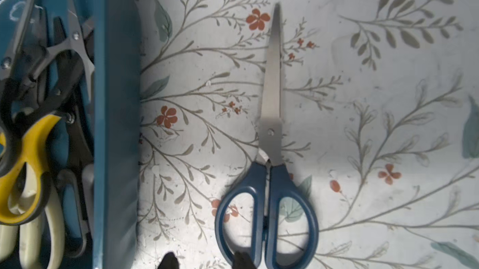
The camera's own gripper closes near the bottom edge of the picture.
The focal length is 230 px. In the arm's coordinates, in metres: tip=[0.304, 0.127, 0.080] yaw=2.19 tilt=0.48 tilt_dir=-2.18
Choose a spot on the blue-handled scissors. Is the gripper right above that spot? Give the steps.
Blue-handled scissors: at (270, 131)
Spot straight below the gripper: (226, 211)
Offset right in the picture ≈ 0.029 m
Offset up in the picture ≈ 0.052 m
Picture right, in the arm's axes = (cos(yaw), sin(yaw)) = (cos(2.19), sin(2.19)) = (-0.580, 0.814)
Picture up, in the arm's axes = (-sin(yaw), cos(yaw)) = (-0.814, -0.580)
Move = offset right × picture right + offset up × picture up = 0.029 × (-0.580, 0.814) + 0.052 × (-0.814, -0.580) = (-0.059, -0.007) m
Goal = tip + move = (0.304, 0.127) + (-0.059, -0.007) = (0.245, 0.120) m
Distance to move = √((-0.059)² + (-0.007)²) = 0.059 m
Lined up (within 0.02 m)? 0.059 ≥ 0.02, so no
